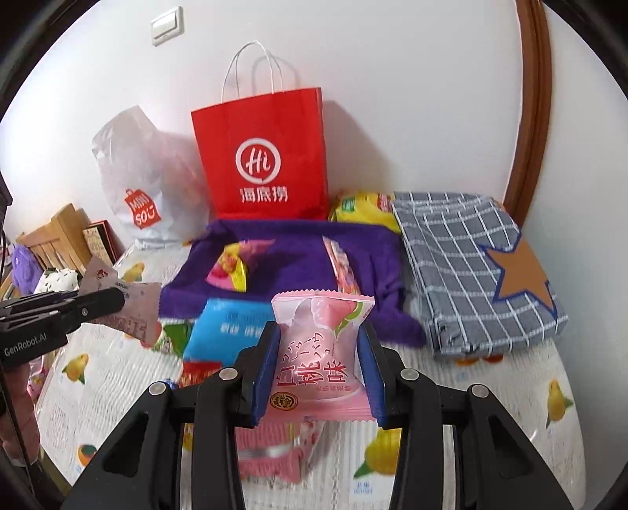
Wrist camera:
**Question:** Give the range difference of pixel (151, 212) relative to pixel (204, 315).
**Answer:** About 0.153 metres.

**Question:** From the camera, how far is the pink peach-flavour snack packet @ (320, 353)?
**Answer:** About 0.098 metres.

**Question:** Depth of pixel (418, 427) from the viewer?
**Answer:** About 0.052 metres.

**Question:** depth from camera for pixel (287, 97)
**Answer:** About 0.296 metres.

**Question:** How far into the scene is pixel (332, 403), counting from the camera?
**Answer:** About 0.087 metres.

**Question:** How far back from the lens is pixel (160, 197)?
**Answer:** About 0.381 metres.

